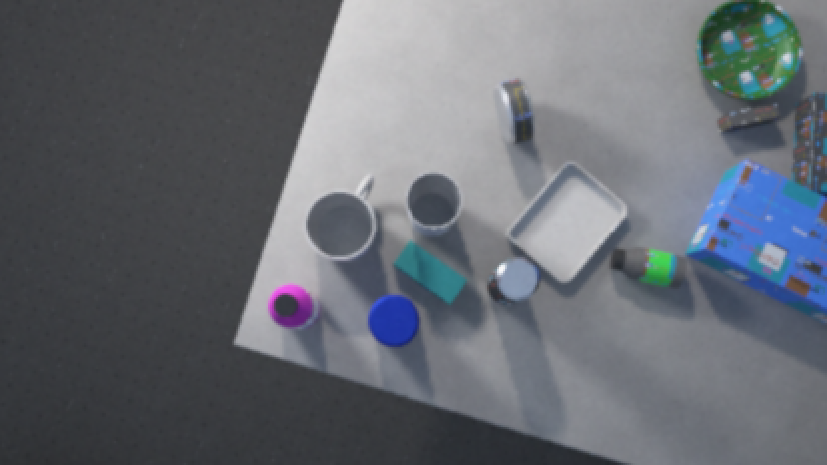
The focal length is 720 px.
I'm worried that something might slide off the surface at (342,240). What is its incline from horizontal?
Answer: 0°
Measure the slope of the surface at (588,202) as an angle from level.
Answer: 0°
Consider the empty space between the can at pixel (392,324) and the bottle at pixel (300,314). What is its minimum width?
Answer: 0.076 meters
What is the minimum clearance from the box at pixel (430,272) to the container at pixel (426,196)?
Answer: 0.017 meters
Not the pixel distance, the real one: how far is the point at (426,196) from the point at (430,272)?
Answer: 0.114 meters
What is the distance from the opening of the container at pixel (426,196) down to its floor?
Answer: 0.109 meters
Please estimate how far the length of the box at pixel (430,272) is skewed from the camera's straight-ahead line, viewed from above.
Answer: 55°
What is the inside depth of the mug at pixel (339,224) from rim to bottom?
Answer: 0.074 meters
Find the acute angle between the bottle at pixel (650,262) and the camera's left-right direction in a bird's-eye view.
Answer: 12°
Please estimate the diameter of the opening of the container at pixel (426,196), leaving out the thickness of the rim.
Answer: 0.070 meters
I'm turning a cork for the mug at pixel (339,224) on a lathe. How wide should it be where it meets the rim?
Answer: 0.089 meters
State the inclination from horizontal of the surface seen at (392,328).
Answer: 0°
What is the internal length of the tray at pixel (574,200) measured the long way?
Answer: 0.139 meters
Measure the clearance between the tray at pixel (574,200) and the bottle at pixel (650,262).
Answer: 0.018 meters
